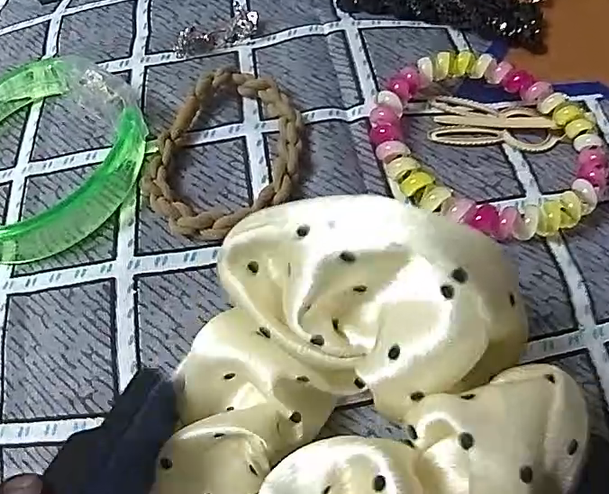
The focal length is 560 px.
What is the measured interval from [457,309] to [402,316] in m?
0.011

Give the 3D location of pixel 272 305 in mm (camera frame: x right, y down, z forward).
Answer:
(-7, 12, 113)

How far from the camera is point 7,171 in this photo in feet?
0.545

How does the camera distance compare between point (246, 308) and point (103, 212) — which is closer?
point (246, 308)

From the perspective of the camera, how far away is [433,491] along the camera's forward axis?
0.081 m

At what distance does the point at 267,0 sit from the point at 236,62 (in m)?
0.037

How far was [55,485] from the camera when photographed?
77 millimetres

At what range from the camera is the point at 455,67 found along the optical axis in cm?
16.7

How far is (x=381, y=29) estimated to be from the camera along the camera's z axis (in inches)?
7.53

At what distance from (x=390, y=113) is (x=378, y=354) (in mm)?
84

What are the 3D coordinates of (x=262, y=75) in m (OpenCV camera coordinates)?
(-0.015, -0.059, 0.183)

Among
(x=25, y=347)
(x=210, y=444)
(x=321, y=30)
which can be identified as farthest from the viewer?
(x=321, y=30)

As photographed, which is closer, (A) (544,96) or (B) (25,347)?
(B) (25,347)

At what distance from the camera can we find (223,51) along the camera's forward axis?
191 mm

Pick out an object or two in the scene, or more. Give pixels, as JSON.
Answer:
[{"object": "translucent green plastic bangle", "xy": [35, 168]}, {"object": "braided tan hair tie", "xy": [224, 159]}, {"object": "pink-and-yellow beaded bracelet", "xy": [490, 146]}, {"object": "cream satin polka-dot scrunchie", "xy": [359, 429]}]

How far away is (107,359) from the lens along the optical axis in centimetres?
13.2

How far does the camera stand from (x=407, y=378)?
99 millimetres

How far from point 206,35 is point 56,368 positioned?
0.417 ft
